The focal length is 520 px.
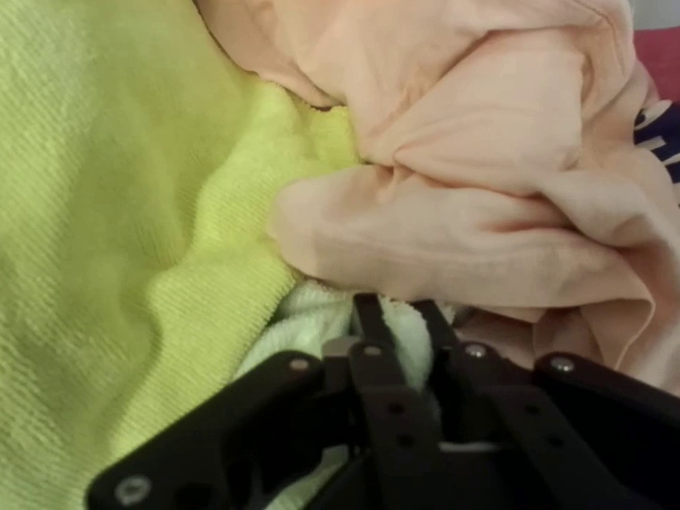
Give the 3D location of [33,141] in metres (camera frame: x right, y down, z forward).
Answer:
(-0.075, -0.028, 0.122)

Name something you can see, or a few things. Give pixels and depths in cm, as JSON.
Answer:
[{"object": "yellow towel", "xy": [79, 177], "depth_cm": 13.1}, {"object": "peach t-shirt-like cloth", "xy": [468, 107], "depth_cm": 17.6}, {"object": "pale green towel", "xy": [298, 332], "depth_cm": 15.9}]

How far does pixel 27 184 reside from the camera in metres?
0.121

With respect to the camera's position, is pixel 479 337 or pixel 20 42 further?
pixel 479 337

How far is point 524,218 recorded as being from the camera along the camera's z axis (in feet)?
0.507

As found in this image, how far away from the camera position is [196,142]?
0.181m

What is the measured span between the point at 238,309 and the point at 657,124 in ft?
0.578

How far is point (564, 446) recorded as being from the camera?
0.297 feet

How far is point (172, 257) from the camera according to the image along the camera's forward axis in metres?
0.166

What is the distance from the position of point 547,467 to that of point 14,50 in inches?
5.62

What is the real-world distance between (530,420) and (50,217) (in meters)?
0.117

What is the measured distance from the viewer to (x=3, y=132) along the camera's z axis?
119 mm

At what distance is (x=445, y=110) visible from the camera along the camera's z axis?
178mm

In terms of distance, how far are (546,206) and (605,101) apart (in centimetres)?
7.4

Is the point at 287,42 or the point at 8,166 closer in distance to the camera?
the point at 8,166

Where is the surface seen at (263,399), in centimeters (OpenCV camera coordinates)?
(-1.6, 3.0, 10.6)

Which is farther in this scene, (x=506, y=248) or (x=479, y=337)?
(x=479, y=337)

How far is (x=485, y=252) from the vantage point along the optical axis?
14.9 centimetres
